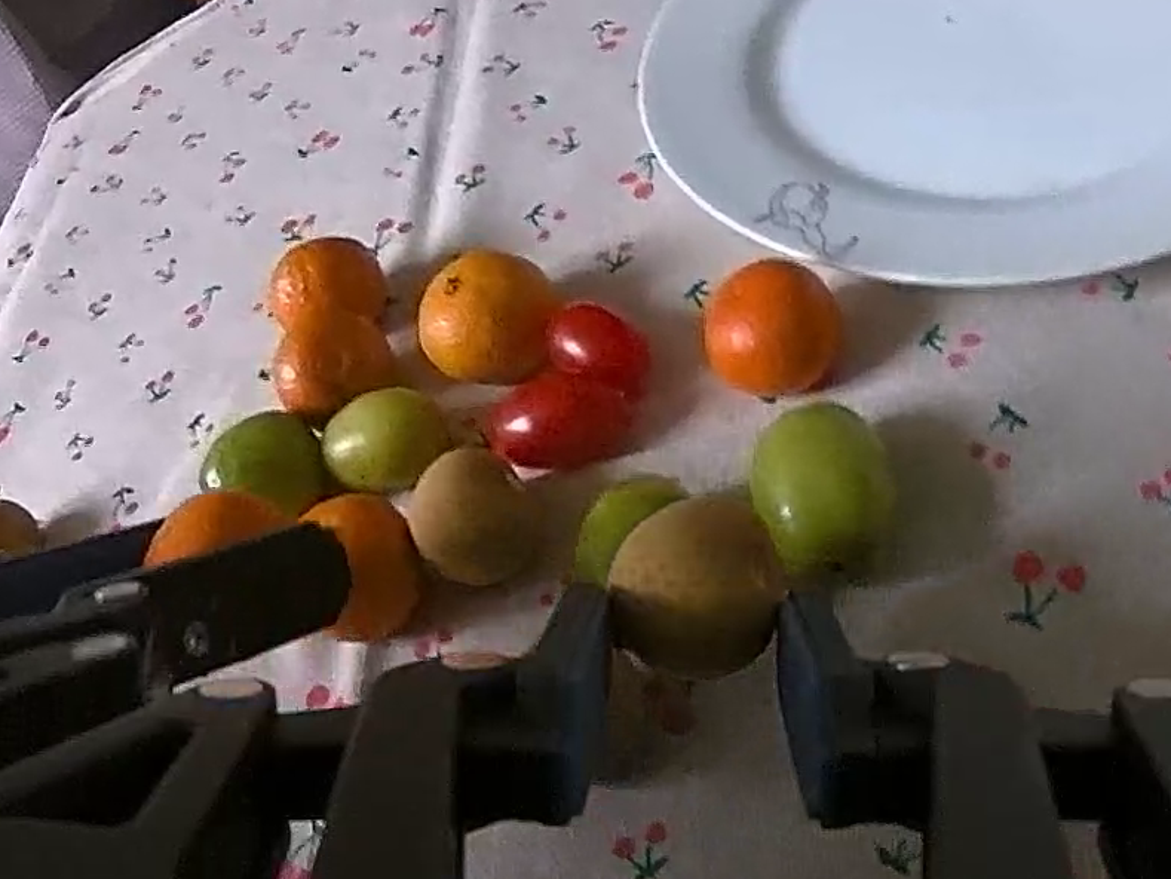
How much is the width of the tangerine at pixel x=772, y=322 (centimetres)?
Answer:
3
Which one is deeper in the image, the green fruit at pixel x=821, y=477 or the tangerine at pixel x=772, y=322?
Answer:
tangerine
